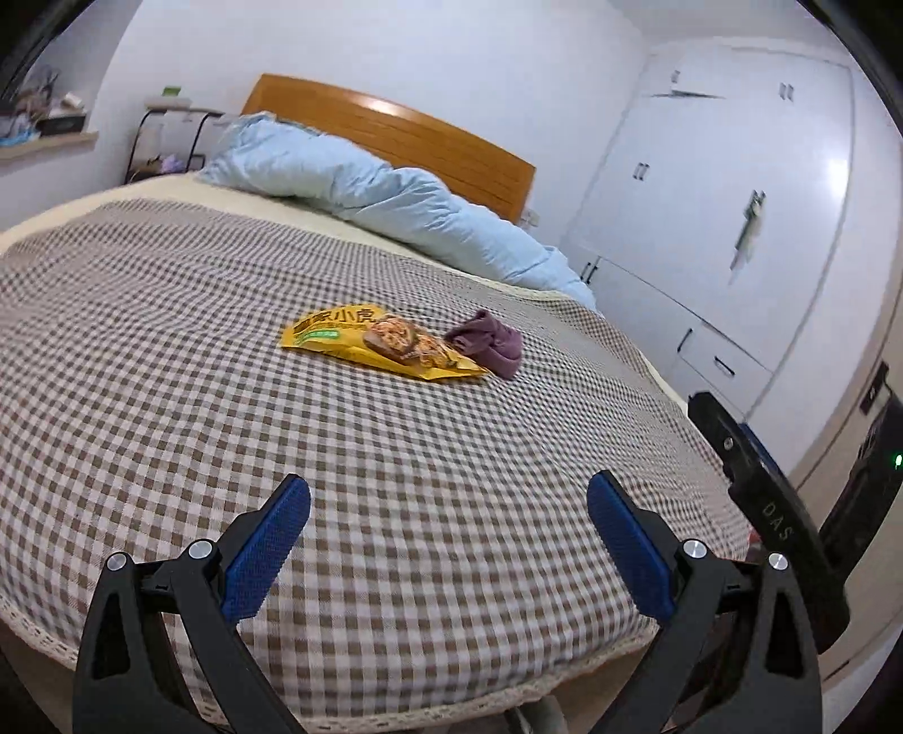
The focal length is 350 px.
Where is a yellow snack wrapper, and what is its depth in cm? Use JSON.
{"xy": [362, 332], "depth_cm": 32.0}
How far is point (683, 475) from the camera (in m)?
0.430
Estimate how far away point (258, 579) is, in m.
0.069
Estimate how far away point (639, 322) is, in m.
1.527
